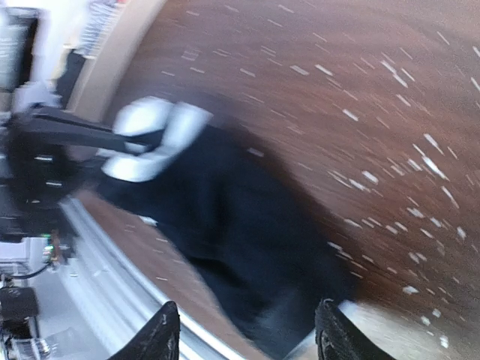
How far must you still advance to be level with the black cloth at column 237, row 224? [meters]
0.085 meters in the pointing direction.
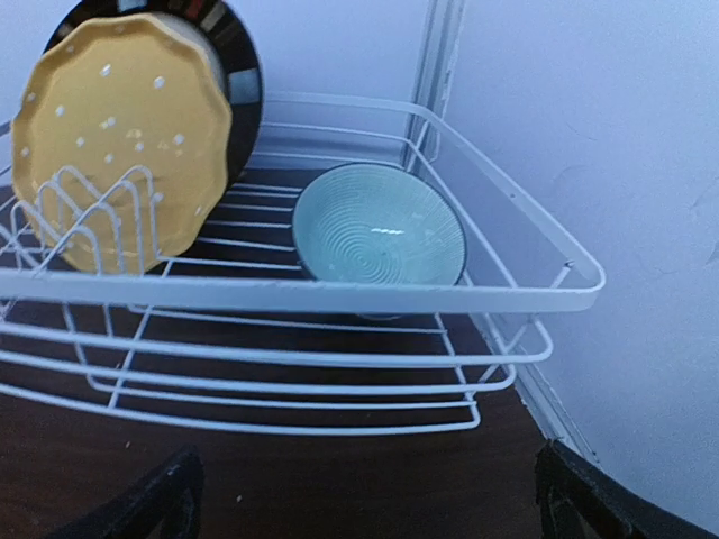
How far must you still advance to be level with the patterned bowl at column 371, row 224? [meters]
0.190 meters in the pointing direction.
